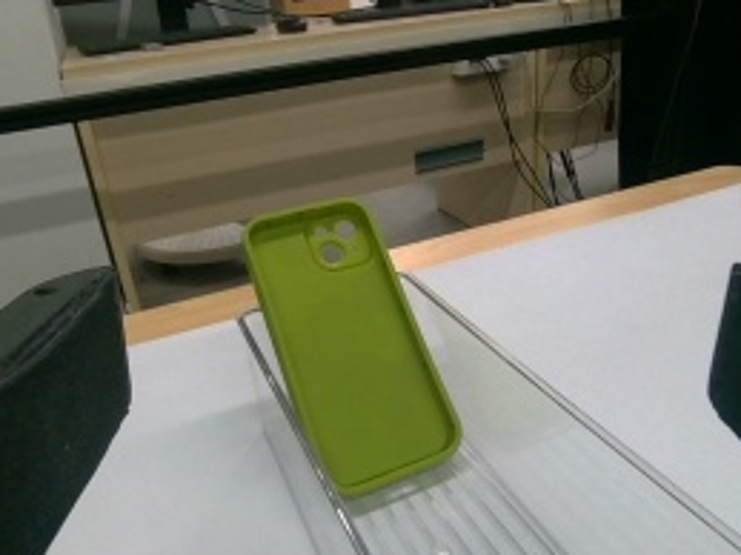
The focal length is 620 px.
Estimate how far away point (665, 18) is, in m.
1.39
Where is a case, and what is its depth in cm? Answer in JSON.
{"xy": [353, 344], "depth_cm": 32.6}
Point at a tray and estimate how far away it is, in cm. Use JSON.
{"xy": [545, 479], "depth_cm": 29.8}
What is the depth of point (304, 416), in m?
0.30
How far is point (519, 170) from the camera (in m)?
1.75
